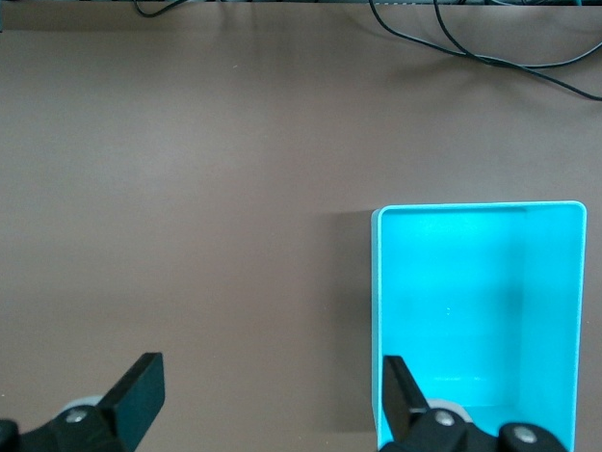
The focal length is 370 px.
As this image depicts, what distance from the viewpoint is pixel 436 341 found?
54.4 centimetres

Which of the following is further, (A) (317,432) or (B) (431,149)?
(A) (317,432)

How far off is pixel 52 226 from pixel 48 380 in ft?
0.77

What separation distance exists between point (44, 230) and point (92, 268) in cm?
8.8

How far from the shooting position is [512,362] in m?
0.54

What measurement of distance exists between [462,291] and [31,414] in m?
0.67

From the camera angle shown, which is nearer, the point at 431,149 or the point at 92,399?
the point at 431,149

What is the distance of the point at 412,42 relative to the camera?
0.51 metres

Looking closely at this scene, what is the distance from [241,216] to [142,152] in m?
0.17

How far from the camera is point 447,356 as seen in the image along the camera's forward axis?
1.788 feet

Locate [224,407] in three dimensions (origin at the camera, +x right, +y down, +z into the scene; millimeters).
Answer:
(-115, 272, 556)

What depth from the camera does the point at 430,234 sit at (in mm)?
531

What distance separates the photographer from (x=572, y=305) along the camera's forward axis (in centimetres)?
44.4

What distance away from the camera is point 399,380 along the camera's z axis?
126 mm

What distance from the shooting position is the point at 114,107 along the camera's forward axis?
523 mm

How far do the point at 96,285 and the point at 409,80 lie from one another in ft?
1.76

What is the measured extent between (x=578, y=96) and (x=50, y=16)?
741 millimetres

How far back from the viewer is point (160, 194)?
0.53 meters

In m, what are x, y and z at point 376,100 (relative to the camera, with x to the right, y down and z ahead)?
(0.104, -0.174, 0.518)

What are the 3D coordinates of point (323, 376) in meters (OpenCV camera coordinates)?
(0.033, 0.223, 0.550)

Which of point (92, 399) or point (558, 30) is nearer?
point (558, 30)
